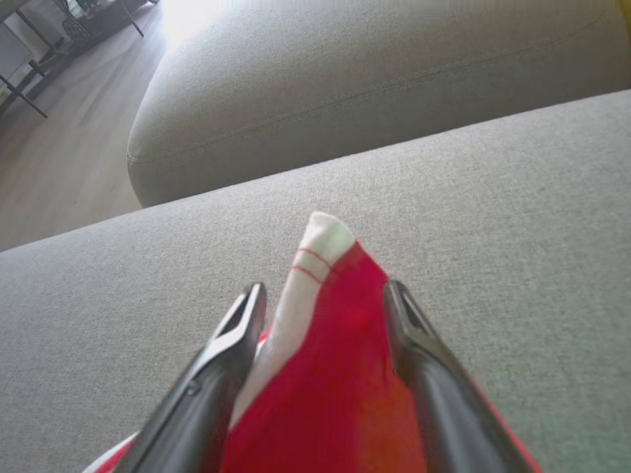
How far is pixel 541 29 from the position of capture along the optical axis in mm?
275

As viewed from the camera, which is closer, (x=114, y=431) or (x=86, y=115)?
(x=114, y=431)

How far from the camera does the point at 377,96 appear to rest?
311 millimetres

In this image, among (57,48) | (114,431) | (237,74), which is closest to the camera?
(114,431)

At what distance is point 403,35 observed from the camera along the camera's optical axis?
31.0 cm

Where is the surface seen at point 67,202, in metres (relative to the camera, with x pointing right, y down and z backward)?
(-0.837, -0.117, -1.087)

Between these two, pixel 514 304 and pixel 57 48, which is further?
pixel 57 48

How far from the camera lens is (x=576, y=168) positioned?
0.530 ft

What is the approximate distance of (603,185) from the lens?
15.2 centimetres

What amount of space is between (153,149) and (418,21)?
1.075 ft

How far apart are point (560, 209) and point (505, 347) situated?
7.6 centimetres

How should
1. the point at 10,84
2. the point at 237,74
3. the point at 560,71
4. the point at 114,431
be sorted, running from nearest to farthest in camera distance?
the point at 114,431, the point at 560,71, the point at 237,74, the point at 10,84

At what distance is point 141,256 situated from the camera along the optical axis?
236 millimetres

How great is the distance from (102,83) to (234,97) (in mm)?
1675

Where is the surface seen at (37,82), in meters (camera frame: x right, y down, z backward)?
(-1.717, -0.954, -1.949)

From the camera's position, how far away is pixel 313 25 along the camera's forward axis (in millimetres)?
373

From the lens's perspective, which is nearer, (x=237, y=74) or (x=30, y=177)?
(x=237, y=74)

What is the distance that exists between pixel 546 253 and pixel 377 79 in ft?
0.769

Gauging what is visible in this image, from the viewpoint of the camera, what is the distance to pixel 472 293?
0.140 meters

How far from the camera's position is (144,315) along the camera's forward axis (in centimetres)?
19.9

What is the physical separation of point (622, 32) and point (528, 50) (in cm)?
8.6

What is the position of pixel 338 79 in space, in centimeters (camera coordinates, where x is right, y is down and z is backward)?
(2.3, -15.6, -32.1)

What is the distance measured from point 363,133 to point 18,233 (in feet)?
4.354
